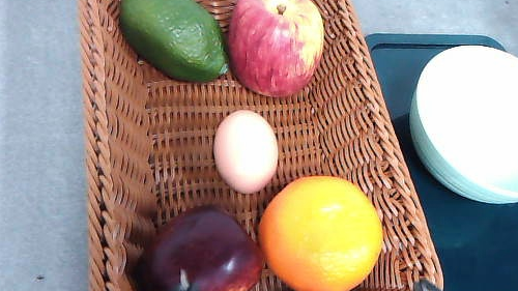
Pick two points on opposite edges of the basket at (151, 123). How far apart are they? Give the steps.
Physical size ≈ 19.7 cm
Edges: (86, 165), (401, 153)
Apparent size = √((401 − 86)² + (165 − 153)²) = 315 px
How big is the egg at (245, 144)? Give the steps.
Physical size ≈ 5.7 cm
Edges: (245, 110), (245, 193)
Apparent size = 193 − 110 = 83 px
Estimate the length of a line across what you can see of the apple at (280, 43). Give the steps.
Physical size ≈ 6.7 cm
Edges: (229, 34), (322, 51)
Apparent size = √((322 − 229)² + (51 − 34)²) = 95 px
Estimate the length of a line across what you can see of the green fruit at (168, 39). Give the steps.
Physical size ≈ 5.4 cm
Edges: (151, 63), (196, 3)
Apparent size = √((196 − 151)² + (63 − 3)²) = 75 px
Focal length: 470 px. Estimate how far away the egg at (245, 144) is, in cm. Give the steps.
Distance = focal length × physical size / apparent size = 470 × 5.7 / 83 = 32.3 cm
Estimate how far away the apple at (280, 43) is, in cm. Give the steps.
Distance = focal length × physical size / apparent size = 470 × 6.7 / 95 = 33.1 cm
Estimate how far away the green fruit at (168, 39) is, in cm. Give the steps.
Distance = focal length × physical size / apparent size = 470 × 5.4 / 75 = 33.8 cm
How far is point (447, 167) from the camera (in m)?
0.342
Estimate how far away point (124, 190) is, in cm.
27.9
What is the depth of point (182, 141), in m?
0.342
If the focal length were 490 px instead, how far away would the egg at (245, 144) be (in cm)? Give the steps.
Distance = focal length × physical size / apparent size = 490 × 5.7 / 83 = 33.7 cm
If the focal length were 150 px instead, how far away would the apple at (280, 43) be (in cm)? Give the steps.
Distance = focal length × physical size / apparent size = 150 × 6.7 / 95 = 10.6 cm
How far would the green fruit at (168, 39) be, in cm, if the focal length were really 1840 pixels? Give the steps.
Distance = focal length × physical size / apparent size = 1840 × 5.4 / 75 = 132.5 cm
